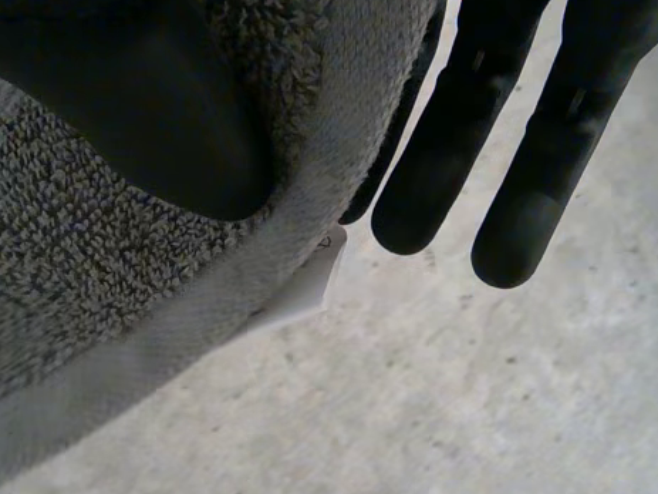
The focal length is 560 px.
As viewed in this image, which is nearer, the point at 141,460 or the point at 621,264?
the point at 141,460

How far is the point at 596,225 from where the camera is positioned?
79.9cm

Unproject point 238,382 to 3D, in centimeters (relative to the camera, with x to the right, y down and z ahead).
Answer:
(-9.0, 13.3, 54.8)

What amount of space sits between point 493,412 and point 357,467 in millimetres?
195

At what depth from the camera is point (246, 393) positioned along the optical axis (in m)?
0.550

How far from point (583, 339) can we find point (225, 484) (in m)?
0.512

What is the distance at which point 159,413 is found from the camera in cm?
51.3

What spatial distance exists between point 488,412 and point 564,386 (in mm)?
133

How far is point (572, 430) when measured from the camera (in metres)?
0.718

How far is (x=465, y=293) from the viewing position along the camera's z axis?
2.250 feet

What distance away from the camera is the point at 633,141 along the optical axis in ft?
2.834

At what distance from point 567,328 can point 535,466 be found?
187mm

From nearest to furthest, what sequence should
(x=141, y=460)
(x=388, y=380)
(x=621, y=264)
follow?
(x=141, y=460) < (x=388, y=380) < (x=621, y=264)

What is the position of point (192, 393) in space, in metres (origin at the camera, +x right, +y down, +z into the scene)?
(-0.130, 0.139, 0.528)

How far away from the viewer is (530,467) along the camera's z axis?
2.231 ft

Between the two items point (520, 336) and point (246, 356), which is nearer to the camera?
point (246, 356)

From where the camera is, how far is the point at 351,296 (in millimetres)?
619
